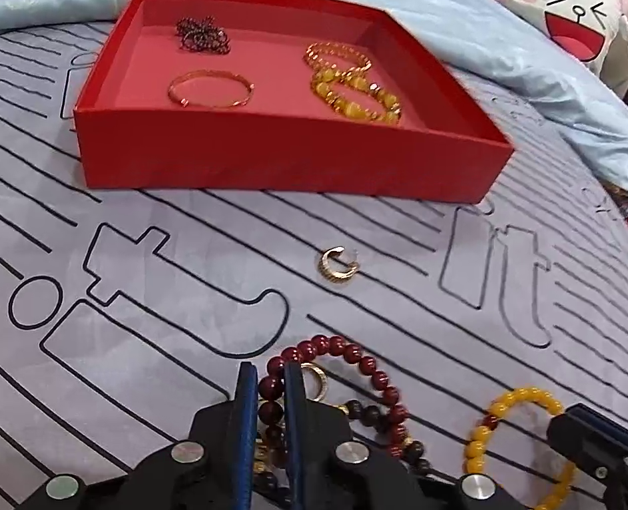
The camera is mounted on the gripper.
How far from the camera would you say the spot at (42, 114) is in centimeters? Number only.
21.4

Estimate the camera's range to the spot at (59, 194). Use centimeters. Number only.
17.9

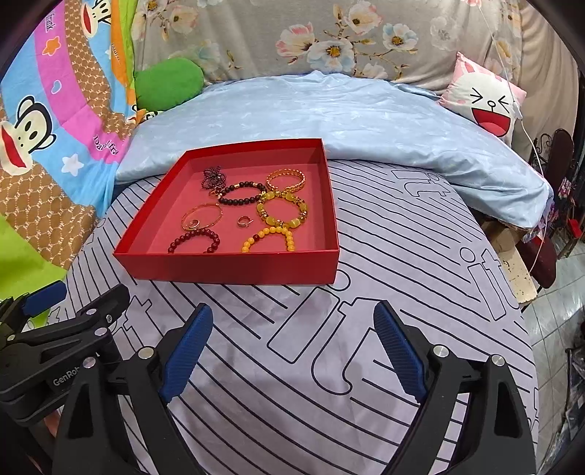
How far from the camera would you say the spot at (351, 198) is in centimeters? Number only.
30.1

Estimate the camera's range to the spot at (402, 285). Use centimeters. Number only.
20.8

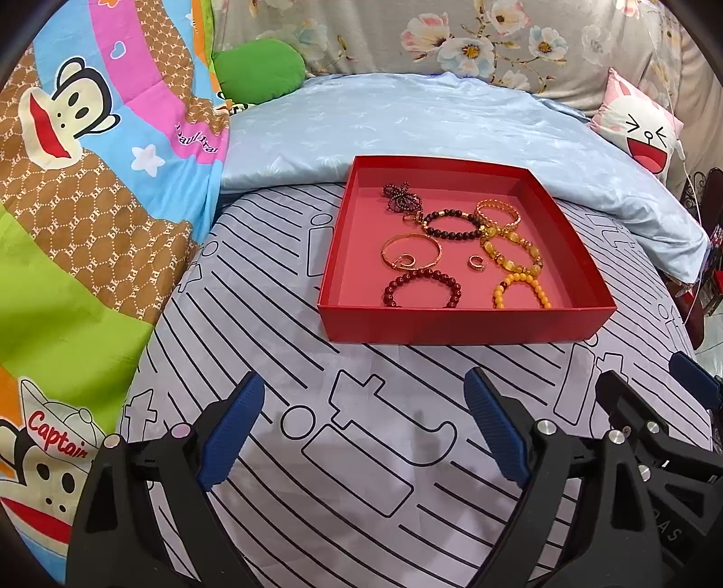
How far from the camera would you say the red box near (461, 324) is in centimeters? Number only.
18.1

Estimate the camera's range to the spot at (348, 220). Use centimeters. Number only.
28.4

